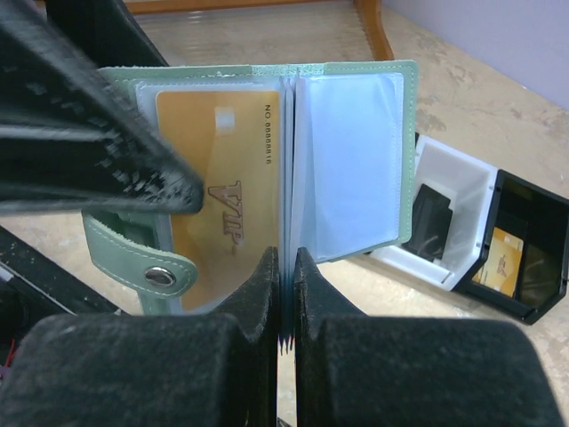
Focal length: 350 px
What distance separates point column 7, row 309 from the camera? 395 mm.
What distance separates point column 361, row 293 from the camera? 488 mm.
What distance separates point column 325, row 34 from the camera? 628 mm.
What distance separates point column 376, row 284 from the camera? 495 mm.
